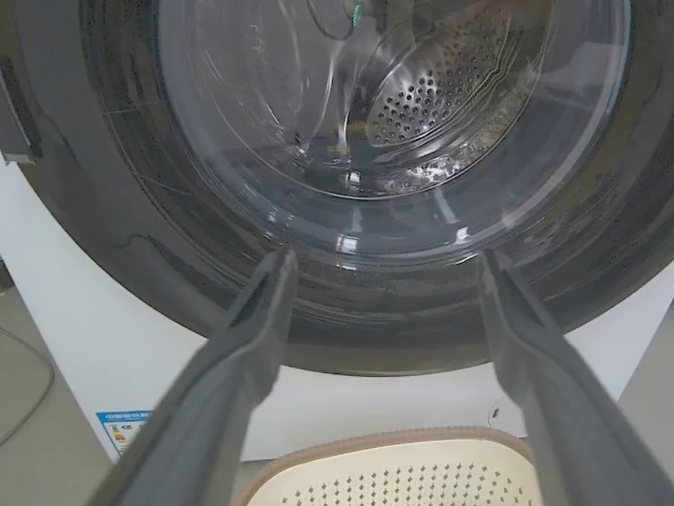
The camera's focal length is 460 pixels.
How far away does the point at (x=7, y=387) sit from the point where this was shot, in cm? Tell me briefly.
The camera is separated from the point at (x=7, y=387) by 72.0 centimetres.
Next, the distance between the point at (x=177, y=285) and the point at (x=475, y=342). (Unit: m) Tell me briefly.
Between the point at (x=177, y=285) and the point at (x=475, y=342), the distance is 0.239 metres.
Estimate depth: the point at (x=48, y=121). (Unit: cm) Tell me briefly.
The range from the camera to the point at (x=48, y=121) is 28.7 centimetres.
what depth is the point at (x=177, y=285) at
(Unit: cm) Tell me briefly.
The camera sees the point at (x=177, y=285) at a depth of 35.3 centimetres.
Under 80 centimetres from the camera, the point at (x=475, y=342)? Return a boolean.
true
